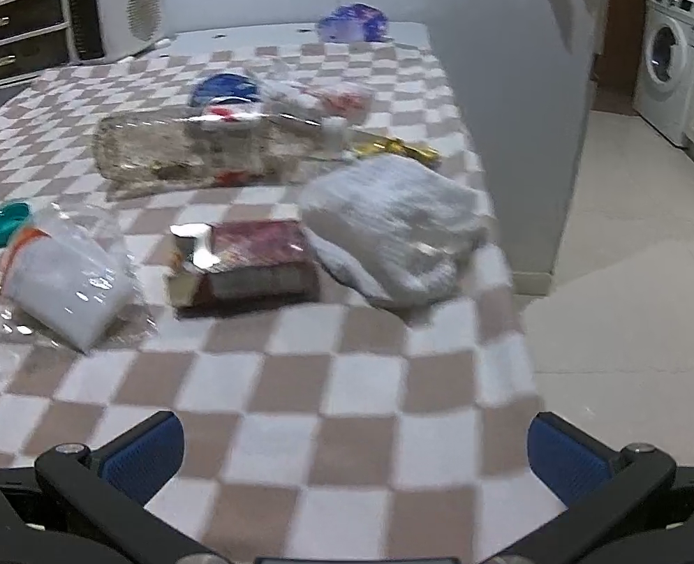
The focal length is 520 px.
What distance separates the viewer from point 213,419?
9.87 inches

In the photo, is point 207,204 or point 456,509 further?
point 207,204

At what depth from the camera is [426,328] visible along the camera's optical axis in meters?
0.30

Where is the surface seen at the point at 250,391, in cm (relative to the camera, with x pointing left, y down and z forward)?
(5.0, 5.7, 26.5)

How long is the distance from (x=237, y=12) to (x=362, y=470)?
3.665 ft

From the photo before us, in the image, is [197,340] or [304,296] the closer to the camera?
[197,340]

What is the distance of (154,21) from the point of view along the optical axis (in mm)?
921

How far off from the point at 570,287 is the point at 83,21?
1.44 meters

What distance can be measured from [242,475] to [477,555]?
0.11 meters

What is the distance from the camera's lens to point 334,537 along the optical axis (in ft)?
0.66

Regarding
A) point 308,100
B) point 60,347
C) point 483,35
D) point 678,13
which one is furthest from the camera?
point 678,13

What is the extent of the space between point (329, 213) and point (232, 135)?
148 mm

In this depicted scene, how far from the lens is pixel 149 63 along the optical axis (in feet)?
2.67

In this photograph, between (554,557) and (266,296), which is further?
(266,296)

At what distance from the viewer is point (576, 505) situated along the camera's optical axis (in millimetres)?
73

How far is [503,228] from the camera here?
135.7 cm

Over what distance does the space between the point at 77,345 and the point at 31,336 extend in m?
0.04

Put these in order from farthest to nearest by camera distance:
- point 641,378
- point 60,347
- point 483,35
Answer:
point 641,378 → point 483,35 → point 60,347

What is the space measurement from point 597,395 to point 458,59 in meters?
0.87

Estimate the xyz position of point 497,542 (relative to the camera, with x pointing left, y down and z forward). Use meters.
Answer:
(-0.062, 0.107, 0.191)

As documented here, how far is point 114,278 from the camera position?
0.31m

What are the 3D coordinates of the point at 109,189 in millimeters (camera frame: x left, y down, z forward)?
(225, -89, 456)

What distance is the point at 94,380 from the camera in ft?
0.89
